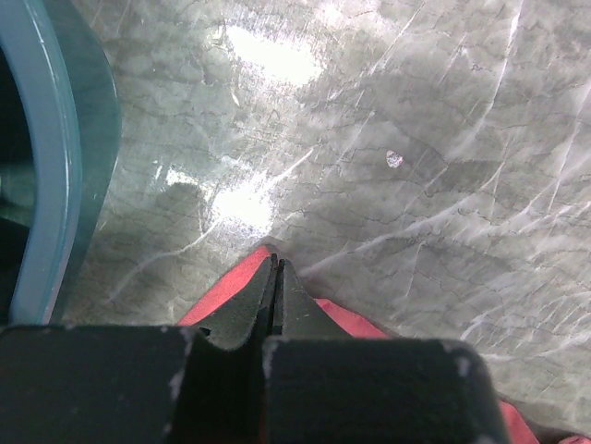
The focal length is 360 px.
As far as I can tell, the teal basin seen at (45,157) is 79mm from the camera.
Straight-line distance, pixel (294,163) to the teal basin seen at (45,157): 93mm.
The distance from the camera to pixel (294,163) is 153mm.
